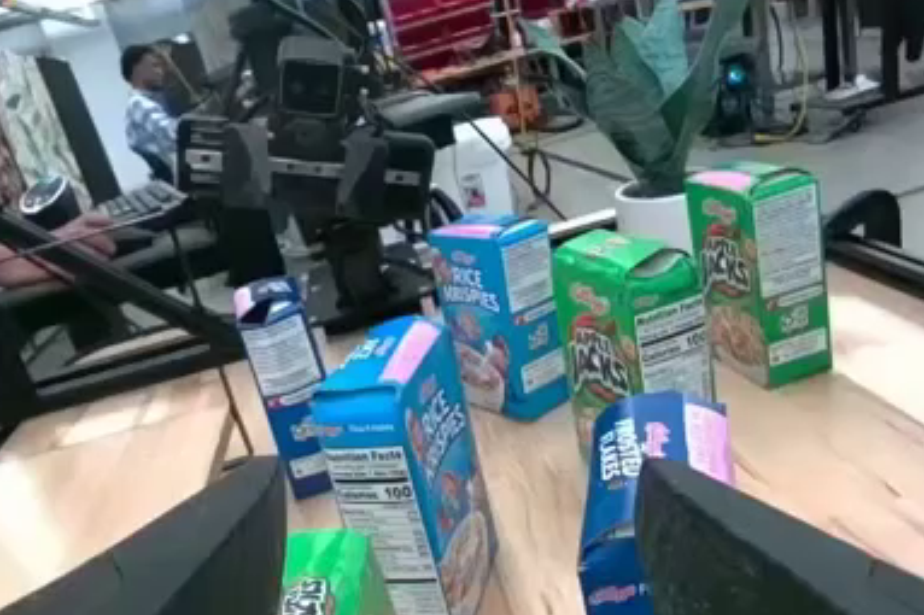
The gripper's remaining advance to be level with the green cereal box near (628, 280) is 24.2 centimetres.
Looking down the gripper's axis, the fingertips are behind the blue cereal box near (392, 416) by 17.9 centimetres.
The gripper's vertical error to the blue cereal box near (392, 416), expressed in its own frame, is 7.0 centimetres down.
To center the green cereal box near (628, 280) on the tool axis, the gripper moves 9.3 centimetres to the right and 3.3 centimetres down.
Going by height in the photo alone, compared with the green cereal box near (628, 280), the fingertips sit lower.
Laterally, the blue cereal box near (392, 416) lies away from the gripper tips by 1.2 centimetres to the left.
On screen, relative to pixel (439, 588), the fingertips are higher.
